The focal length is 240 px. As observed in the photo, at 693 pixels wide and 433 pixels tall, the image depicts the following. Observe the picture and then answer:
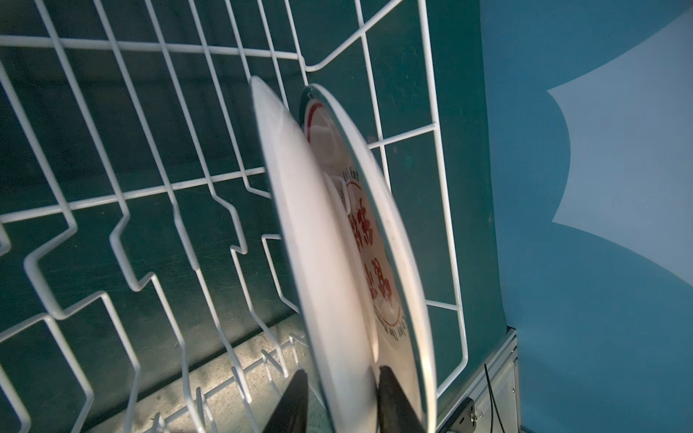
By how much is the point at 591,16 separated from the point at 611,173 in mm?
216

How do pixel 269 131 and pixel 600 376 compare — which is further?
pixel 600 376

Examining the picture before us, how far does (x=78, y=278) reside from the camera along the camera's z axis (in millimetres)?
155

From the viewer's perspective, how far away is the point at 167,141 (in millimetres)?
170

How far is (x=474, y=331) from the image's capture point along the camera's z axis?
465 millimetres

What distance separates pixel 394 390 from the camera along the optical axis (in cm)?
6.8

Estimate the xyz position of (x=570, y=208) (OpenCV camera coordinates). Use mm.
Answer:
(409, -53, 432)

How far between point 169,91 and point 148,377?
194 mm

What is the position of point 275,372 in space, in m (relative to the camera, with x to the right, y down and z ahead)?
(-0.065, 0.122, 0.238)

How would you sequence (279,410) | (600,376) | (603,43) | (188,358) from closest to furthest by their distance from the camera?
(279,410) < (188,358) < (603,43) < (600,376)

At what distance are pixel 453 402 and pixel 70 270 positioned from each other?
1.767 ft

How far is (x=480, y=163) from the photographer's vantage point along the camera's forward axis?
43.5 centimetres

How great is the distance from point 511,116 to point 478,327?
1.243ft

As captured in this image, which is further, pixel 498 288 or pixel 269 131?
pixel 498 288

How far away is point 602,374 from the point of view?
0.474 metres

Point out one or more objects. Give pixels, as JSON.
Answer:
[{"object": "inner plate", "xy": [319, 244]}, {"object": "printed plate", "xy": [378, 244]}]

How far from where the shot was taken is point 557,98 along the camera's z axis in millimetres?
401

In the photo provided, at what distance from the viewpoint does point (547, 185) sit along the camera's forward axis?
0.446m
